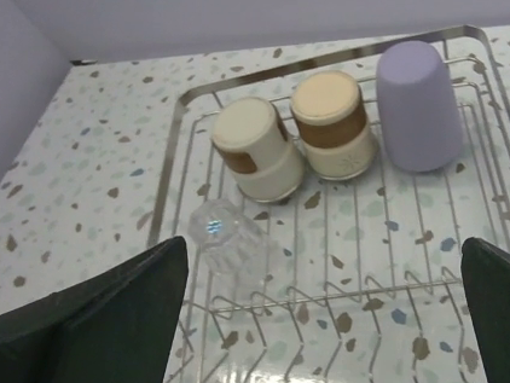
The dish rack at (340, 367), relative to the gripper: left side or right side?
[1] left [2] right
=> [2] right
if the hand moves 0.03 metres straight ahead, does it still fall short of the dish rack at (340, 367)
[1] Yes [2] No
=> [1] Yes
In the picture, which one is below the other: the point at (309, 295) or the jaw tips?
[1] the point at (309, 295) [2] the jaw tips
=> [1] the point at (309, 295)
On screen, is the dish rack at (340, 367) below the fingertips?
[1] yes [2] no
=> [1] yes
